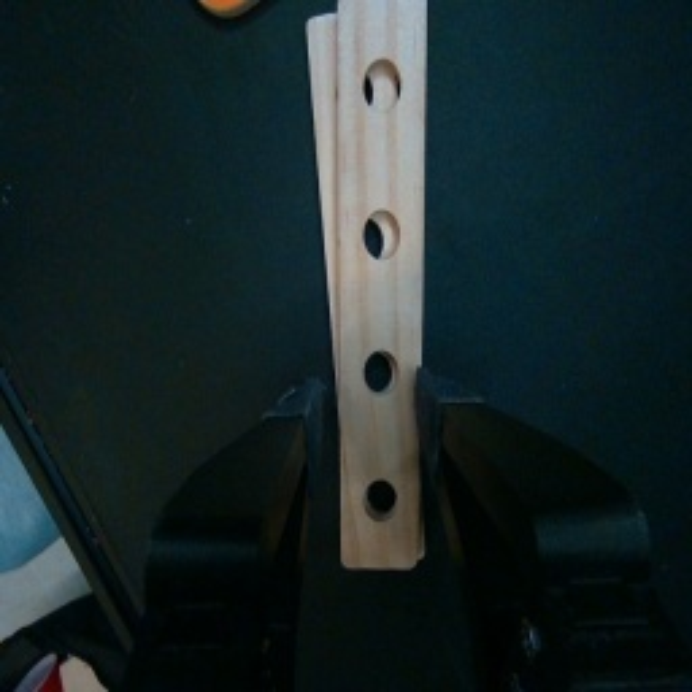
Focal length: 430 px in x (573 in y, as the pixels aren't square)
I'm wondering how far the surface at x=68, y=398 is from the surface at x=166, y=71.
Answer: I'd say 9.8 cm.
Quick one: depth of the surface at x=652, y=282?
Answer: About 14.9 cm from the camera.
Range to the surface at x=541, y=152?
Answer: I'd estimate 14.7 cm.
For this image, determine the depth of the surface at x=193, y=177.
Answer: 15.2 cm, roughly.
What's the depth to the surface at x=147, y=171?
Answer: 15.3 cm, roughly.
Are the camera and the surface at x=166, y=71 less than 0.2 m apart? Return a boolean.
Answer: True
